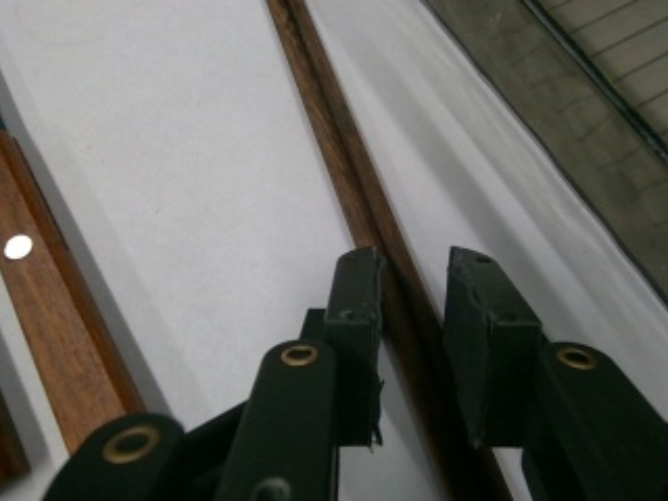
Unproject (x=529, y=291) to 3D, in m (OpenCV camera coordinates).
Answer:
(0.048, 0.010, 0.109)

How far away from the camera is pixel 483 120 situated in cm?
12.5

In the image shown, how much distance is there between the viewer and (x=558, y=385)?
0.06m

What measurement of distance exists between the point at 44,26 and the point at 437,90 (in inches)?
4.78

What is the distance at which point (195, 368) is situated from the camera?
4.24 inches

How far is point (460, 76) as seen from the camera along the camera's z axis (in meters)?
0.13

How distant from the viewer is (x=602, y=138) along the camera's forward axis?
9.9 centimetres

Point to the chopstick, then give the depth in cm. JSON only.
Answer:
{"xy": [332, 126], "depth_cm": 12.7}

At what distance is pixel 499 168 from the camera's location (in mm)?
120

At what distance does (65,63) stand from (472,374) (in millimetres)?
144

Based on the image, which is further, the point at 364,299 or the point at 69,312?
the point at 69,312

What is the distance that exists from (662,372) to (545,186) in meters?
0.05

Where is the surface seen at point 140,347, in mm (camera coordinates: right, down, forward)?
(-45, 23, 110)

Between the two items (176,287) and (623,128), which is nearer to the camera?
(623,128)

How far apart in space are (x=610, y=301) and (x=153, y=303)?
11.2 centimetres

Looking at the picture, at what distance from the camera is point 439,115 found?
12.7 cm

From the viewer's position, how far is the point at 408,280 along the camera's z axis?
0.10 meters
